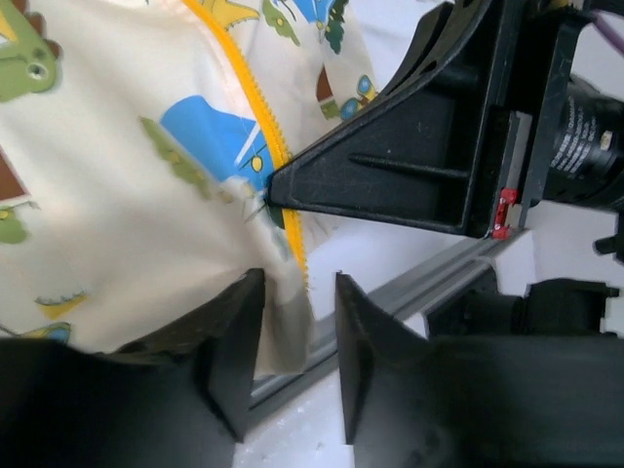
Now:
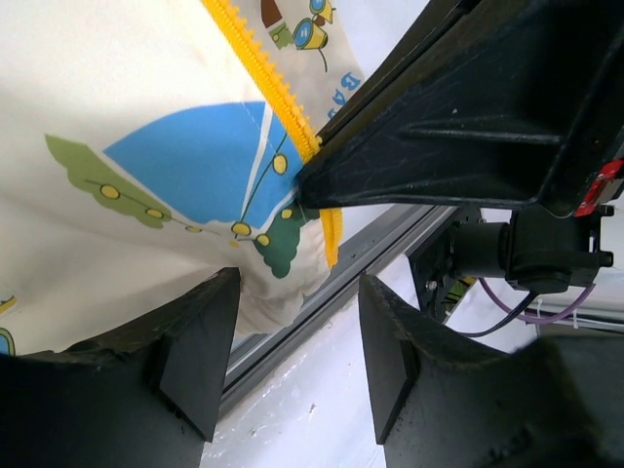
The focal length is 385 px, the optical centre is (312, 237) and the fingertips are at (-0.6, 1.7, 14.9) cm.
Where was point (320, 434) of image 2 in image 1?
out of view
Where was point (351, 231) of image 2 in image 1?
[372, 285]
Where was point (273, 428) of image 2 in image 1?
[283, 457]
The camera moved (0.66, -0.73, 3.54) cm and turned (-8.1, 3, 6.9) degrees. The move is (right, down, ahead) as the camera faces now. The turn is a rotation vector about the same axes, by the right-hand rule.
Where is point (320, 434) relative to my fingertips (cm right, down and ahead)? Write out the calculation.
Match in image 1: out of view, so can't triangulate
Estimated depth ≈ 28.3 cm
Right of the camera = (x − centre x) × depth / focal length = (320 − 312) × 28.3 / 385 = 0.6 cm
Down from the camera = (y − centre y) × depth / focal length = (434 − 237) × 28.3 / 385 = 14.5 cm
Offset = (right, down, depth) − fingertips = (0.6, 14.5, 28.3) − (-0.6, 1.7, 14.9) = (1.2, 12.8, 13.4) cm
Would closing now pinch that exact spot? no
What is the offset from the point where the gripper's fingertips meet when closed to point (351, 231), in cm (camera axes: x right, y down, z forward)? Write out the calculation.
Match in image 1: (372, 285)
Lens distortion: small
Corrected for the turn = (372, 285) rotated by (8.1, -3, -6.9) degrees = (353, 224)
Parallax in y = 224 − 231 = -7 px, too small to triangulate
Estimated depth ≈ 32.4 cm
Right of the camera = (x − centre x) × depth / focal length = (351 − 312) × 32.4 / 385 = 3.3 cm
Down from the camera = (y − centre y) × depth / focal length = (231 − 237) × 32.4 / 385 = -0.5 cm
Offset = (right, down, depth) − fingertips = (3.3, -0.5, 32.4) − (-0.6, 1.7, 14.9) = (3.9, -2.2, 17.5) cm
Would closing now pinch that exact spot? no
